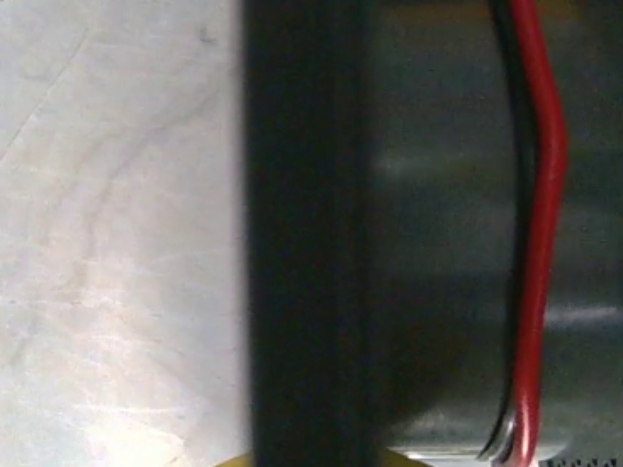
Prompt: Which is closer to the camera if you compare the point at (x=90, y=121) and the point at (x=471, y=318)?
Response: the point at (x=471, y=318)

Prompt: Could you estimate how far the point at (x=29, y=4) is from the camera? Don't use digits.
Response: two hundred sixty-nine millimetres

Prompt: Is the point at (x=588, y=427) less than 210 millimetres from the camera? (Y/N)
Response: Y

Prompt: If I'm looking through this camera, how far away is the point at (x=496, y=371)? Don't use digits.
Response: eighty-three millimetres

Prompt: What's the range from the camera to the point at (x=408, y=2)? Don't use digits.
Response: eighty-six millimetres

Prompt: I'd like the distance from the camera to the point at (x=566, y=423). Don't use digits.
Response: eighty-nine millimetres

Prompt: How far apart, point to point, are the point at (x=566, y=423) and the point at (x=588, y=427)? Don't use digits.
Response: three millimetres

